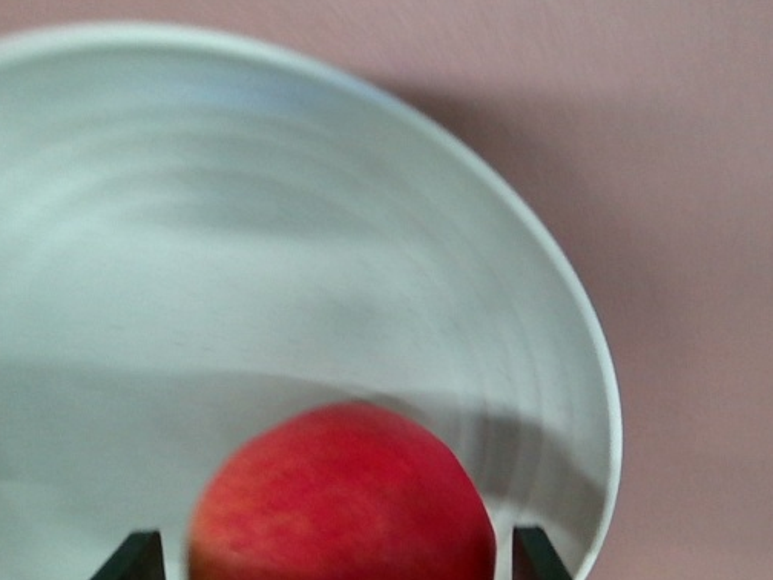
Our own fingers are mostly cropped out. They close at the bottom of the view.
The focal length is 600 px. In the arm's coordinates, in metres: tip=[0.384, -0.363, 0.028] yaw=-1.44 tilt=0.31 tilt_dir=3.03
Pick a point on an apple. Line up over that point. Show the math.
Apple: pixel (342, 557)
Spot straight below the gripper: (340, 562)
Offset right in the picture ~ 0.006 m
Offset up in the picture ~ 0.028 m
Picture right, in the arm's axes = (cos(yaw), sin(yaw)) = (cos(-1.44), sin(-1.44)) = (0.130, -0.991)
Picture up, in the arm's axes = (-sin(yaw), cos(yaw)) = (0.991, 0.130)
Move = offset right * picture right + offset up * picture up = 0.006 * (0.130, -0.991) + 0.028 * (0.991, 0.130) = (0.029, -0.002) m
New position = tip + move = (0.384, -0.363) + (0.029, -0.002) = (0.413, -0.365) m
Length of the move = sqrt(0.029**2 + (-0.002)**2) = 0.029 m
Already lined up (within 0.02 m)? 0.029 >= 0.02, so no
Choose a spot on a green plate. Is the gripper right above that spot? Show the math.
Green plate: pixel (68, 250)
Spot straight below the gripper: (340, 562)
Offset right in the picture ~ -0.076 m
Offset up in the picture ~ 0.080 m
Picture right, in the arm's axes = (cos(yaw), sin(yaw)) = (cos(-1.44), sin(-1.44)) = (0.130, -0.991)
Picture up, in the arm's axes = (-sin(yaw), cos(yaw)) = (0.991, 0.130)
Move = offset right * picture right + offset up * picture up = -0.076 * (0.130, -0.991) + 0.080 * (0.991, 0.130) = (0.069, 0.086) m
New position = tip + move = (0.384, -0.363) + (0.069, 0.086) = (0.453, -0.277) m
Length of the move = sqrt(0.069**2 + 0.086**2) = 0.110 m
Lined up (within 0.02 m)? 0.110 >= 0.02, so no
